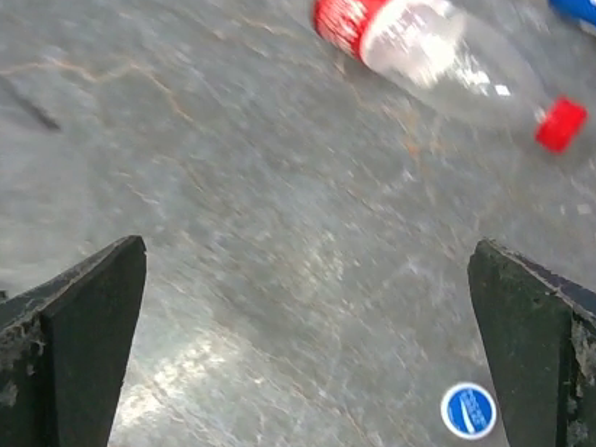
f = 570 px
[request] Keeping the red cap at pixel (566, 116) visible while masking the blue logo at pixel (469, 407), from which side of the image should a card slide in: right or left?
[reply] Left.
[request] After turning this image 90 degrees to the right, is the red cap at pixel (566, 116) in the top or bottom half?
[reply] Bottom.
[request] If this image were spun half a turn, would the gripper appear left of the blue logo?
[reply] No.
